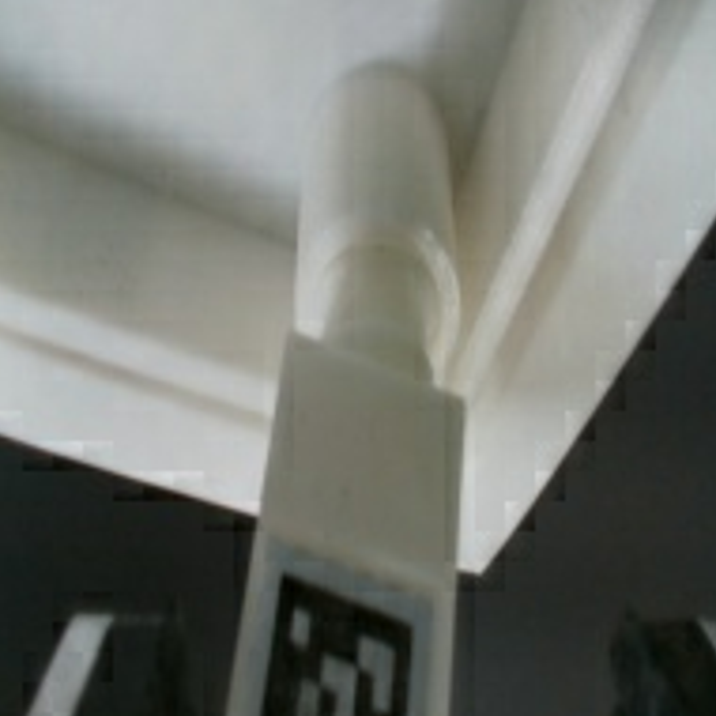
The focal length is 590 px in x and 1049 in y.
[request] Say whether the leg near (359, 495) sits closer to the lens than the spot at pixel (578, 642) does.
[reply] yes
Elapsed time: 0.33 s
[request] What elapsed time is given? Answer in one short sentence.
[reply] The elapsed time given is 0.33 s.
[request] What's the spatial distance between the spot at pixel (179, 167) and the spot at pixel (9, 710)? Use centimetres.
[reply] 22.3 centimetres
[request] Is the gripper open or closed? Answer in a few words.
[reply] It looks open.
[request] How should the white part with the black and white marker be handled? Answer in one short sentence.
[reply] Grip it gently by its flat sides and keep it lined up with the round post it meets.
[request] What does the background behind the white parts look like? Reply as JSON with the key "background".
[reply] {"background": "plain dark grey"}
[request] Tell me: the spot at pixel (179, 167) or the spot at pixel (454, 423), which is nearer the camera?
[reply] the spot at pixel (454, 423)
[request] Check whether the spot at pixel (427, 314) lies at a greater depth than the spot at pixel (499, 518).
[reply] no
